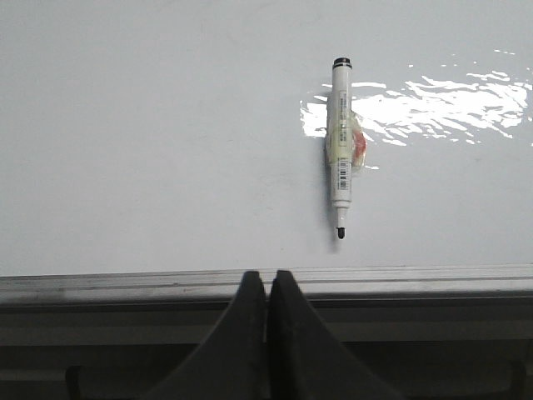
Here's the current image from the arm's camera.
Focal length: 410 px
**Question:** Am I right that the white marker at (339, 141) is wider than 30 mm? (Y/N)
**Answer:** N.

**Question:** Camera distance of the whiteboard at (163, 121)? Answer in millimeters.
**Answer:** 333

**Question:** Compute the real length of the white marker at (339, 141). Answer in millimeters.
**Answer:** 134

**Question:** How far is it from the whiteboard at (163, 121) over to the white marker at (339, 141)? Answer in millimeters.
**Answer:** 142

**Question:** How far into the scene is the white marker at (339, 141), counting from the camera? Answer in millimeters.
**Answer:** 294

